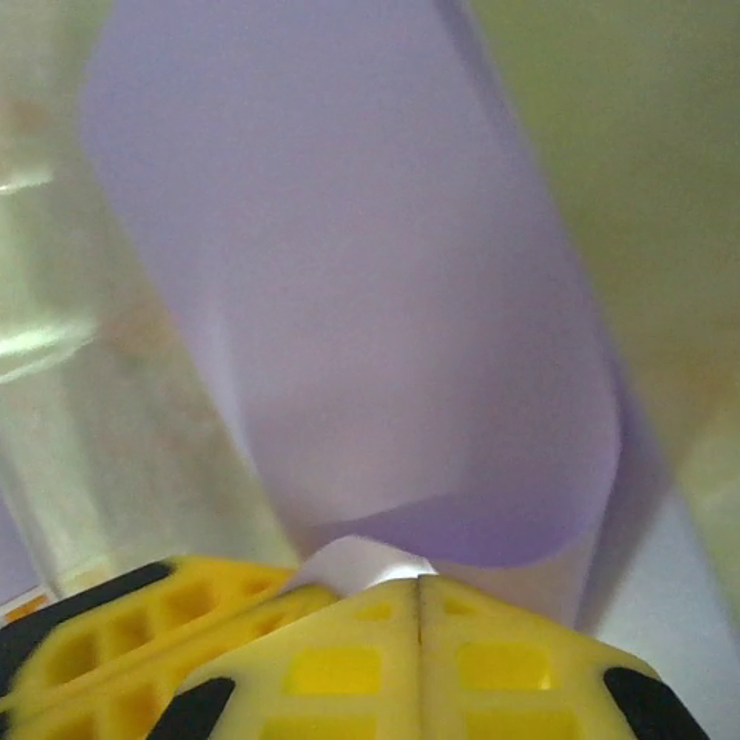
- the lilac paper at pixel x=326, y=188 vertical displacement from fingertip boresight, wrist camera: 5.8 cm up
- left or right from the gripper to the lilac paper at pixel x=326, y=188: left
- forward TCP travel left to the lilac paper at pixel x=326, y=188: 2.9 cm
